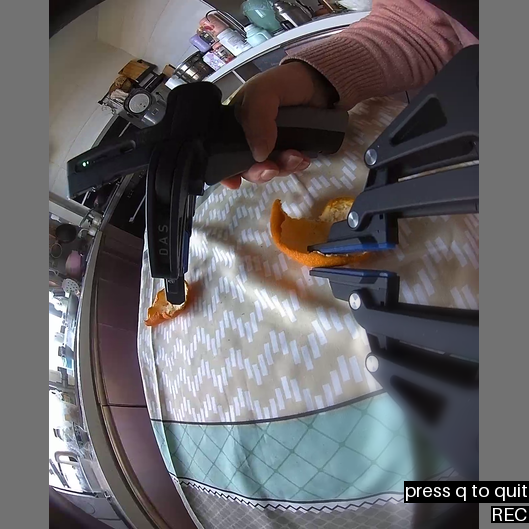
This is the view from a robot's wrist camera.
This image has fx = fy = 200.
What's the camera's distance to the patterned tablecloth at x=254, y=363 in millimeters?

About 139 mm

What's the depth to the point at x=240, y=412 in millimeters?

About 128 mm

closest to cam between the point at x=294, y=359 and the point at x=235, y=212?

The point at x=294, y=359

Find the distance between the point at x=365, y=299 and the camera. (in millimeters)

About 75 mm

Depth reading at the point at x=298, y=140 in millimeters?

About 127 mm

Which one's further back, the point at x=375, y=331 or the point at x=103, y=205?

The point at x=103, y=205

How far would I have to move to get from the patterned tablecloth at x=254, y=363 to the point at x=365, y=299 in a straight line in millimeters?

About 101 mm

